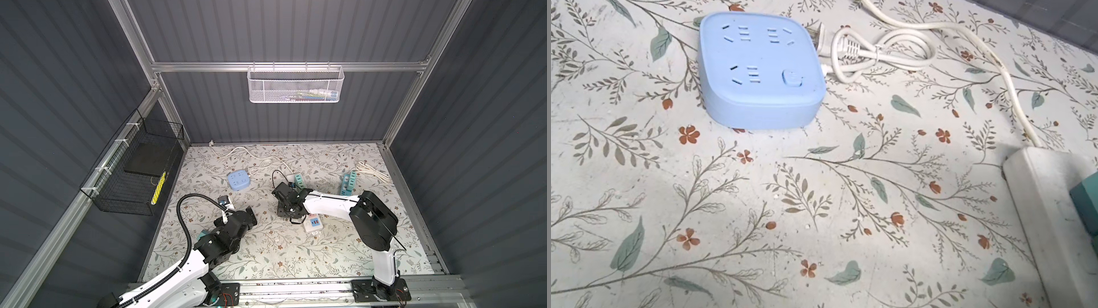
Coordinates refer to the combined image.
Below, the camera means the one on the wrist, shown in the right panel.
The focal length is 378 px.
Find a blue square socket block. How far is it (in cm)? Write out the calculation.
Position in the image: (762, 70)
Edge pixels: (700, 70), (821, 70)
Span in the image = 821 − 700 = 121 px
Actual span ≈ 9.9 cm
Depth = focal length × actual span ÷ span in the image = 378 × 9.9 ÷ 121 = 30.9 cm
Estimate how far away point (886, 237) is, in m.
0.290
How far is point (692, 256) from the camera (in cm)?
24.5
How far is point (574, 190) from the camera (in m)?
0.246
